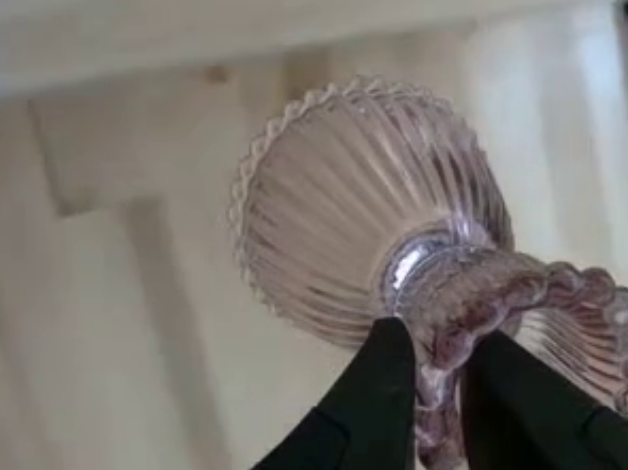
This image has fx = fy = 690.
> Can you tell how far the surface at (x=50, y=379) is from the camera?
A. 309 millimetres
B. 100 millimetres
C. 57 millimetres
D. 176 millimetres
A
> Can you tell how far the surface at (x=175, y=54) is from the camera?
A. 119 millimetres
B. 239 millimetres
B
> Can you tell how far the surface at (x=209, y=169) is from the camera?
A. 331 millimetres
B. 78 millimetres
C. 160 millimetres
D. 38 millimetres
A
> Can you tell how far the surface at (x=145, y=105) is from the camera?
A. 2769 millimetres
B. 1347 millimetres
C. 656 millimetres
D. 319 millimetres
D
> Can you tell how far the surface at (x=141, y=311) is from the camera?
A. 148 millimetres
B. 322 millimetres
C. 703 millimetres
B
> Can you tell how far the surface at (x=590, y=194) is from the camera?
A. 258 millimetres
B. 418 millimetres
B
